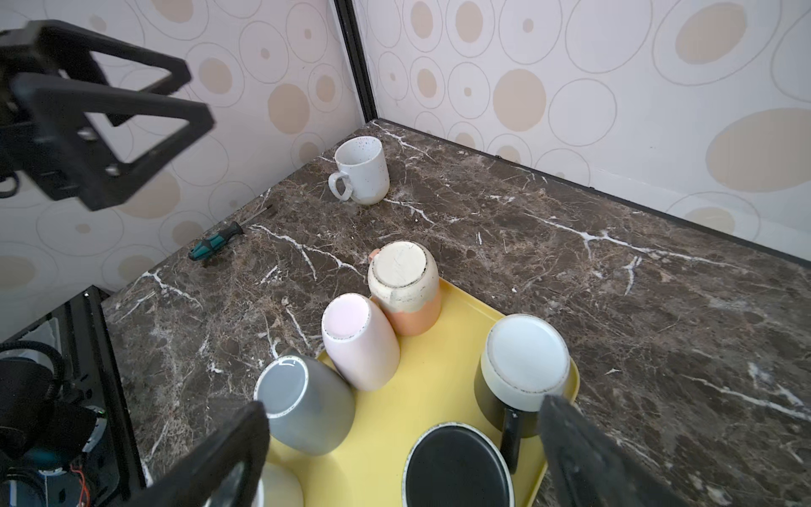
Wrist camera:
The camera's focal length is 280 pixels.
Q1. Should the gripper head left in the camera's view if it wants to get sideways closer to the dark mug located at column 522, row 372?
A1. No.

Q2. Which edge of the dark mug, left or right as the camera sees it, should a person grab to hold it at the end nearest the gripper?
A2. Left.

